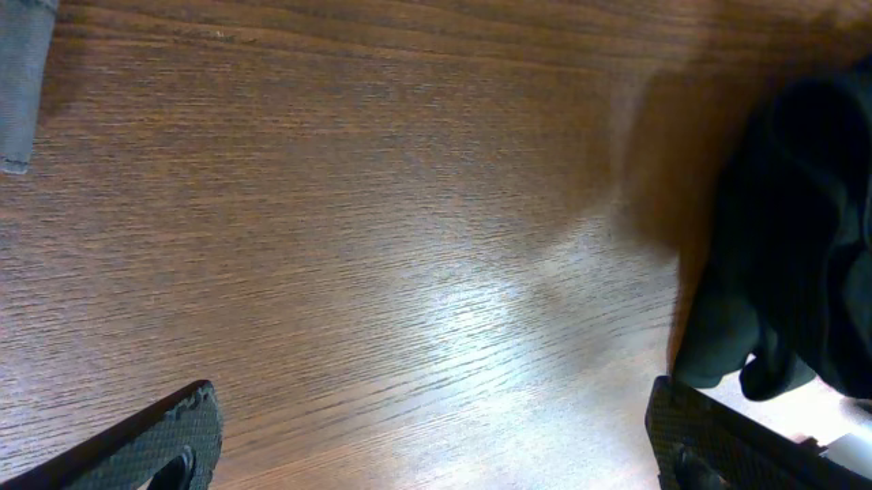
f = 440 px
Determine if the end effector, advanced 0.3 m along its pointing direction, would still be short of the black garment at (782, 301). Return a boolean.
false
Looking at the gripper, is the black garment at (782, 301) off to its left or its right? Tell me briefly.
Right, I think.
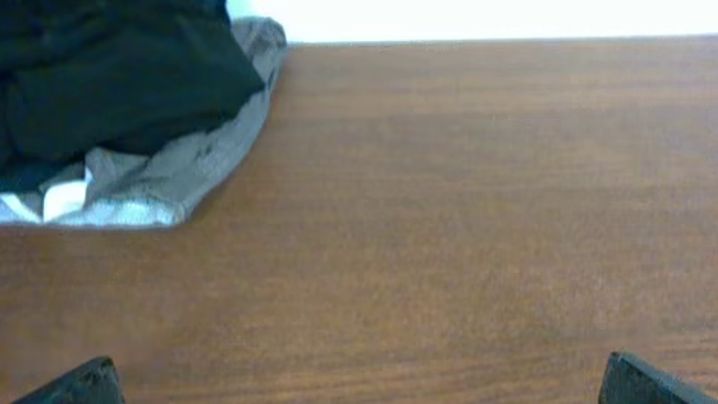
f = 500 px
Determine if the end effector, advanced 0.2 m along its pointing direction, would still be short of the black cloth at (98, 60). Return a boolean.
true
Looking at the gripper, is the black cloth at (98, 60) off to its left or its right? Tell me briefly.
Left, I think.
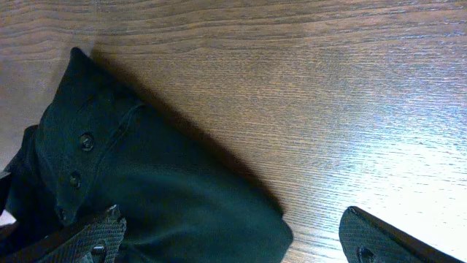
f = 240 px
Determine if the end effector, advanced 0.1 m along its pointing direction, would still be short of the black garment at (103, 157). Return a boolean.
false
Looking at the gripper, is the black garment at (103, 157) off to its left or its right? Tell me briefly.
Left, I think.
